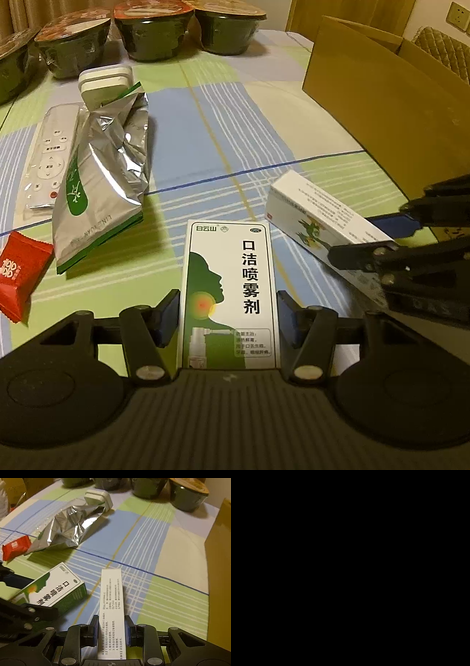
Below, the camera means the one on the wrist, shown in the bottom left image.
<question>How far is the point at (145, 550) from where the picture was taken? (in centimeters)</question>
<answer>around 27.3 cm</answer>
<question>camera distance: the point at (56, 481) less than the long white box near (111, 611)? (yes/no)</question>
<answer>no</answer>
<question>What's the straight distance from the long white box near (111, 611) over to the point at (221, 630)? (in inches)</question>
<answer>around 5.5 in</answer>
